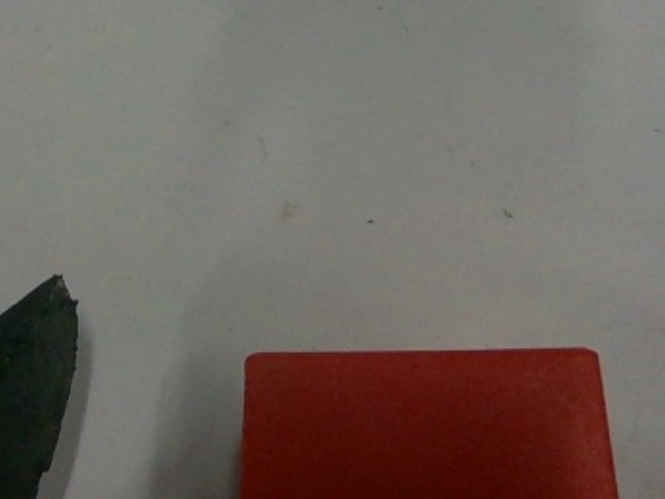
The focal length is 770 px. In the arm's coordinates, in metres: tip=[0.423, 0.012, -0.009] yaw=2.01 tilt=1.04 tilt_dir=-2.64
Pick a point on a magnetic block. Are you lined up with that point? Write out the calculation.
Magnetic block: pixel (427, 469)
Where the gripper would land if lowered straight down: (394, 332)
Offset right in the picture ≈ 0.003 m
Offset up in the picture ≈ -0.021 m
Picture right, in the arm's axes = (cos(yaw), sin(yaw)) = (cos(2.01), sin(2.01)) = (-0.425, 0.905)
Picture up, in the arm's axes = (-sin(yaw), cos(yaw)) = (-0.905, -0.425)
Move = offset right × picture right + offset up × picture up = 0.003 × (-0.425, 0.905) + (-0.021) × (-0.905, -0.425) = (0.018, 0.012) m
Goal = tip + move = (0.423, 0.012) + (0.018, 0.012) = (0.441, 0.024) m
Length of the move = √(0.018² + 0.012²) = 0.022 m
Lined up (within 0.02 m)? 0.022 ≥ 0.02, so no
